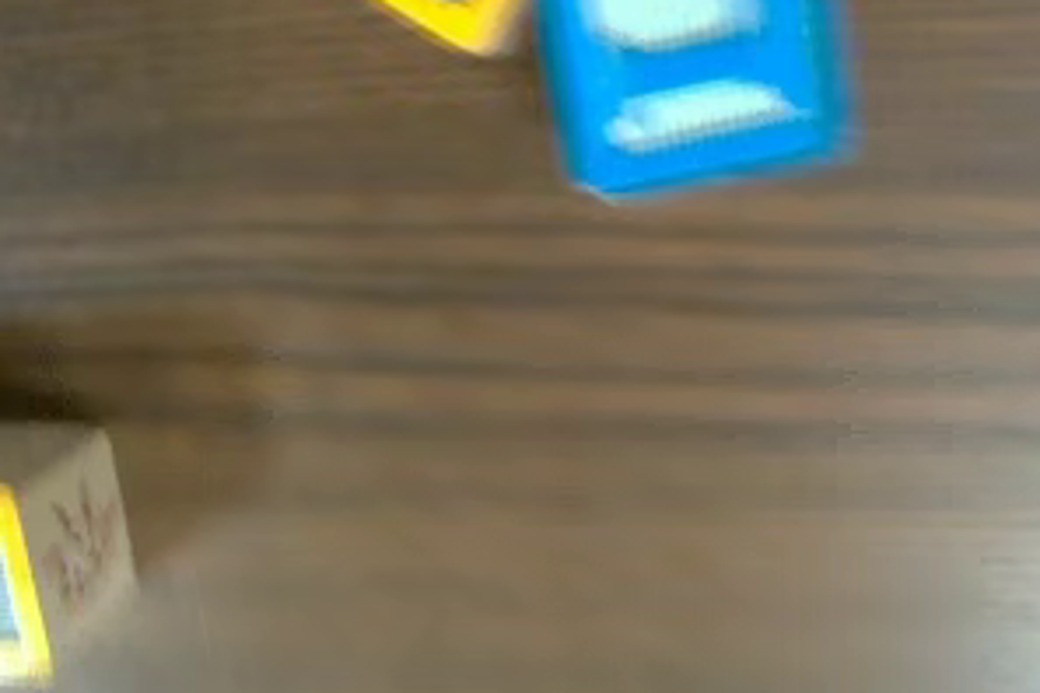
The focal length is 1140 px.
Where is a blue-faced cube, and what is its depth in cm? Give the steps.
Pixel: (691, 19)
Edge pixels: (547, 58), (838, 17)
Size in the image = √((838 − 547)² + (58 − 17)²) = 294 px
Actual size ≈ 3.3 cm
Depth = focal length × actual size / size in the image = 1140 × 3.3 / 294 = 12.8 cm
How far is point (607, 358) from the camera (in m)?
0.175
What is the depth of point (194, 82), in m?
0.166
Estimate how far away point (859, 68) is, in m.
0.154
